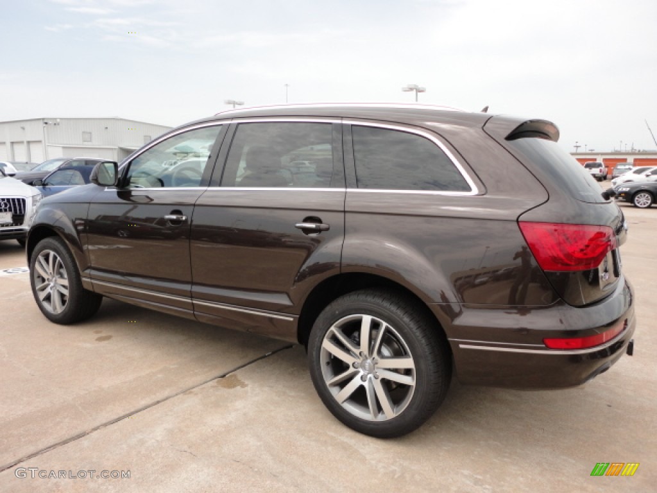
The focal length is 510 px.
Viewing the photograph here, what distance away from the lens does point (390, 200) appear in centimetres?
251

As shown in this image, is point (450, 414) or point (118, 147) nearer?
point (450, 414)

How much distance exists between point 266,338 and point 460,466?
2.01m

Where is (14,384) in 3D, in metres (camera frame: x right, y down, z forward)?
(-1.95, 0.85, 3.14)

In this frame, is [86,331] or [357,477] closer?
[357,477]

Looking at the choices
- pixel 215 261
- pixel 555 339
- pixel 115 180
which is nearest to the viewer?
pixel 555 339

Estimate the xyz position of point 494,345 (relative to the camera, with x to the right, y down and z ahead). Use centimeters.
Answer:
(74, 44, 224)

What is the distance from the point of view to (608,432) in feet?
8.83

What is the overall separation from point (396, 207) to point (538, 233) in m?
0.66

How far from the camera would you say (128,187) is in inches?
146

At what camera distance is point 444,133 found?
248cm

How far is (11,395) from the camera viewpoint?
3000 millimetres

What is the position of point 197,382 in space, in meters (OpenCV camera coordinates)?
(-0.83, 0.86, 3.19)

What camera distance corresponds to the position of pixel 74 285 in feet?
13.4

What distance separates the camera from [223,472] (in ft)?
7.51

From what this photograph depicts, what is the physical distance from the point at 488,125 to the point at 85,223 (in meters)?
3.04

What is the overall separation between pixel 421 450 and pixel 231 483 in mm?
930

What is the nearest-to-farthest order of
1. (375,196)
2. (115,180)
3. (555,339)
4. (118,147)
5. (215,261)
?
(555,339) < (375,196) < (215,261) < (115,180) < (118,147)

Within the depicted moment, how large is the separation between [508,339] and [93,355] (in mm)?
2849

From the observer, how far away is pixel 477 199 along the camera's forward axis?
7.51 feet

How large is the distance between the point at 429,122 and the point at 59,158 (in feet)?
47.5

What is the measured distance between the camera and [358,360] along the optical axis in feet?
8.50
